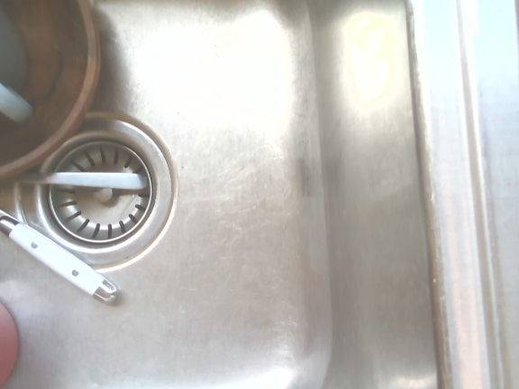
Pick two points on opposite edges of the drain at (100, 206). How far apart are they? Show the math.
Actual size ≈ 7.8 cm
Edge pixels: (100, 141), (100, 243)
Size in pixels = 243 − 141 = 102 px
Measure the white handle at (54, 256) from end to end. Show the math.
Actual size ≈ 8.2 cm
Edge pixels: (12, 228), (105, 290)
Size in pixels = √((105 − 12)² + (290 − 228)²) = 112 px
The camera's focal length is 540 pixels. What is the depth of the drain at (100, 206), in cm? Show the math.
Distance from the camera = focal length × actual size / size in pixels = 540 × 7.8 / 102 = 41.3 cm
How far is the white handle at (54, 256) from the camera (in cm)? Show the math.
Distance from the camera = focal length × actual size / size in pixels = 540 × 8.2 / 112 = 39.5 cm
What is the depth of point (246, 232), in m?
0.41
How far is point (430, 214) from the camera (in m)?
0.22
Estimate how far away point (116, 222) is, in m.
0.42
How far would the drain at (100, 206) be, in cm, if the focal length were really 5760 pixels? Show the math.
Distance from the camera = focal length × actual size / size in pixels = 5760 × 7.8 / 102 = 440.5 cm
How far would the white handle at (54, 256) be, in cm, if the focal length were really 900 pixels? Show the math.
Distance from the camera = focal length × actual size / size in pixels = 900 × 8.2 / 112 = 65.9 cm
